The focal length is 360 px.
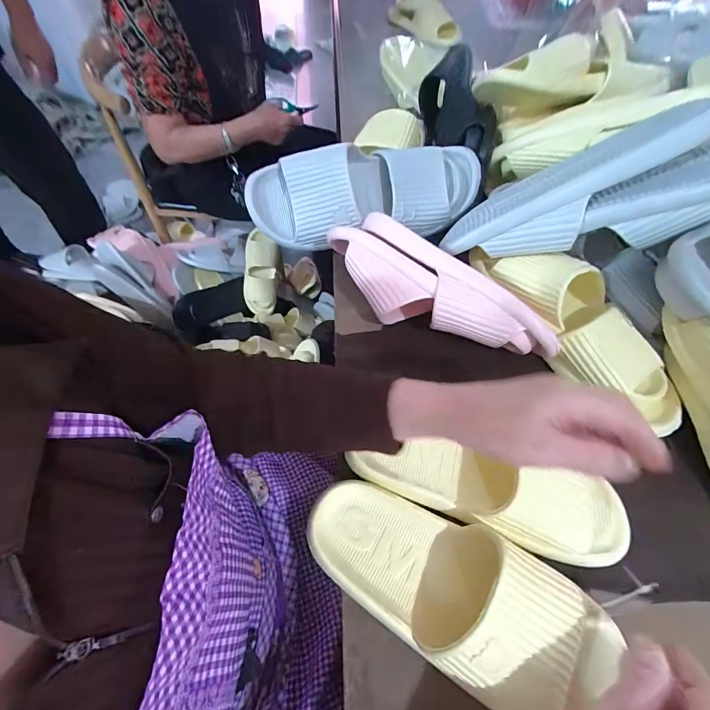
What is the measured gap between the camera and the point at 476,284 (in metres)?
0.377

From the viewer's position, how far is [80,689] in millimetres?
152

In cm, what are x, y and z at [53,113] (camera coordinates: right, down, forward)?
(-158.6, -127.1, 188.5)

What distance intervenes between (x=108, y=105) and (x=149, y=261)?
0.414 metres

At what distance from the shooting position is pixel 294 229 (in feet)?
1.586

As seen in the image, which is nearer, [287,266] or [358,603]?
[358,603]

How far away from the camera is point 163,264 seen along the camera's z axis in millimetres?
1162

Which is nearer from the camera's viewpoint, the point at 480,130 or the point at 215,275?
the point at 480,130

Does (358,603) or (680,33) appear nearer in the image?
(358,603)

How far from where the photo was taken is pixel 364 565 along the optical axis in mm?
310

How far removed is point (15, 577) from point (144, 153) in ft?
3.675

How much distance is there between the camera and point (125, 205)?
159.4 centimetres

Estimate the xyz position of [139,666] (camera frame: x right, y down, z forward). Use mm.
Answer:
(-110, 158, 182)

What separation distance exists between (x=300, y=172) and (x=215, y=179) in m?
0.637

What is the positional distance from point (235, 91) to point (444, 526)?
1.026 meters

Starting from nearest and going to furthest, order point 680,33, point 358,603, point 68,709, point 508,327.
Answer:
1. point 68,709
2. point 358,603
3. point 508,327
4. point 680,33

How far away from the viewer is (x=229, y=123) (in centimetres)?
83.7

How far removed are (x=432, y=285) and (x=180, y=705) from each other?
37.1 cm

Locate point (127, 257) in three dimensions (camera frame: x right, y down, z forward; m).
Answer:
(-0.697, -0.298, 1.100)

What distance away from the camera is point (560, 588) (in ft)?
0.907

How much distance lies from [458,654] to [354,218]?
0.438 metres

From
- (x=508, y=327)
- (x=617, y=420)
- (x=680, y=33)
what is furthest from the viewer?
(x=680, y=33)

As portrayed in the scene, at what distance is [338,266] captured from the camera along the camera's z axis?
49.1 cm
